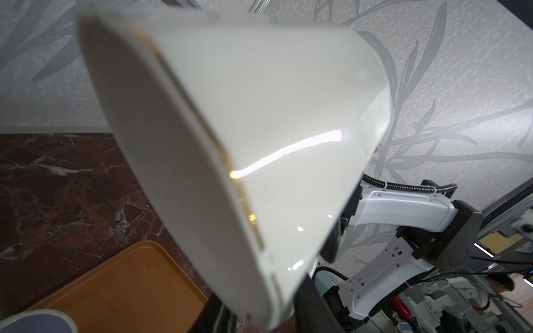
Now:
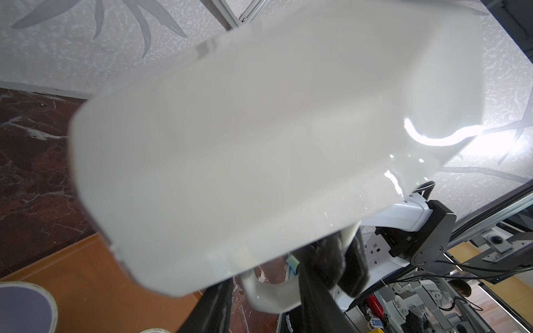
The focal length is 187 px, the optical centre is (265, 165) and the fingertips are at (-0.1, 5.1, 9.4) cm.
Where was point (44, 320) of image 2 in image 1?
out of view
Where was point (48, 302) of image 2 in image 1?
[70, 327]
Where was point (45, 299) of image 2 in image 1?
[67, 324]
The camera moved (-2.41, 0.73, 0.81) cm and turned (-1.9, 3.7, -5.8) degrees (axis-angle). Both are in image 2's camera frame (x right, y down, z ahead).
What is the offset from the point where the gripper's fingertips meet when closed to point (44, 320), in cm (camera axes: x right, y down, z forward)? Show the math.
Match in image 1: out of view, so can't triangulate
Estimated depth ≈ 16.0 cm
Right of the camera ≈ -19.0 cm
Down from the camera ≈ 12.4 cm
Offset = (right, down, depth) − fingertips = (-19.0, 12.4, 16.0) − (-0.1, 5.1, 9.4) = (-18.9, 7.3, 6.6) cm
Between the fingers? no
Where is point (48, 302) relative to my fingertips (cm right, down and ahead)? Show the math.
Match in image 1: (70, 327)
Lens distortion: small
Corrected for the turn = (70, 327) rotated by (1.9, -3.7, 5.8) degrees = (33, 306)
Disparity in x = 33 − 48 = -15 px
Pixels from centre = 33 − 265 = -232 px
Depth = (focal length × move right − pixels from centre × move ahead) ÷ disparity = (187 × (-2.41) − (-232) × 0.81) ÷ (-15) = (-450.67 − (-187.92)) ÷ (-15) = -262.75 ÷ (-15) = 17.5 cm
Right of the camera ≈ -20.3 cm
Down from the camera ≈ 12.0 cm
Offset = (right, down, depth) − fingertips = (-20.3, 12.0, 17.5) − (-0.1, 5.1, 9.4) = (-20.2, 6.9, 8.1) cm
Between the fingers? no
